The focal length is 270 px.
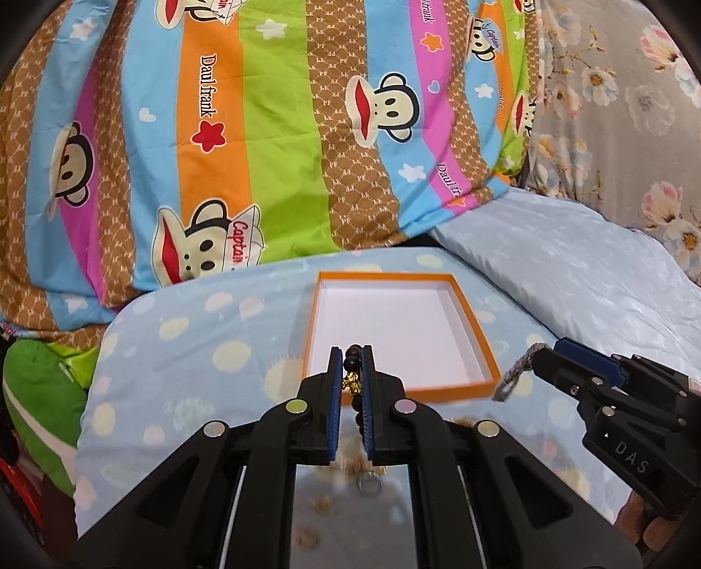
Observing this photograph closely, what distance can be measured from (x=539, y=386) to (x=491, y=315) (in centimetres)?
13.9

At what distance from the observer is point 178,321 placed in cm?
33.6

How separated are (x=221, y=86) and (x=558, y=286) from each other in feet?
2.422

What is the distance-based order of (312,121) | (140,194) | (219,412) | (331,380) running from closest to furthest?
(331,380) → (219,412) → (140,194) → (312,121)

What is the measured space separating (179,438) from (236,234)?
35.4 cm

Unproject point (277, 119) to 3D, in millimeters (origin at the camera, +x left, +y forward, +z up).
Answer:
(144, 448, 327)

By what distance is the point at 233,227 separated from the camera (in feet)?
1.453

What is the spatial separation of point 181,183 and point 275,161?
181 millimetres

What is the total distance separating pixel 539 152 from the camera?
32.77 inches

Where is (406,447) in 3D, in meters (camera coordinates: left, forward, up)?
(-0.015, 0.061, -0.043)

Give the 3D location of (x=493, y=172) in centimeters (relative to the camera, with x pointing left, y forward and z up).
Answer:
(-51.0, 79.7, 39.6)

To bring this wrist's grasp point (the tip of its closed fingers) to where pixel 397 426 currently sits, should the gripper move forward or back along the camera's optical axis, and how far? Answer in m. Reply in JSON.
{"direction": "back", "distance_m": 0.061}

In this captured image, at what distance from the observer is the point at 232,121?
0.410 metres

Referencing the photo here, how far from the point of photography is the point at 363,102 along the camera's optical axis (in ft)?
1.669

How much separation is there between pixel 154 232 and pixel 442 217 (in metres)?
0.580

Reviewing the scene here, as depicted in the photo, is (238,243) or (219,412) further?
(238,243)

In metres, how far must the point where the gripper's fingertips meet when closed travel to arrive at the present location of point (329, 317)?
0.233

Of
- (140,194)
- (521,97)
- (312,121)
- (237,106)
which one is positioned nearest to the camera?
(140,194)

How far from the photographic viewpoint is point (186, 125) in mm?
359

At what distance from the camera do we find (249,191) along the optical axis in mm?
441

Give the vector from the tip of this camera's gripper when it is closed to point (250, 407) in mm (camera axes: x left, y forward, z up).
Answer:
(103, 113, -92)

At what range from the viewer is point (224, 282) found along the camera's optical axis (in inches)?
16.09

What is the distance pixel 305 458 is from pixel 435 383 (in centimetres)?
25.0

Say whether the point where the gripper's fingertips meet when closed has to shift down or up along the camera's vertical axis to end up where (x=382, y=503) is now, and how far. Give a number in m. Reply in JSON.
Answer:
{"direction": "down", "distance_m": 0.150}

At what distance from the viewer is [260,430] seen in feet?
0.197

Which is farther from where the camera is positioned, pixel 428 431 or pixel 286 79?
pixel 286 79

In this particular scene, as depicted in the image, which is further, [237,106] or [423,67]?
[423,67]
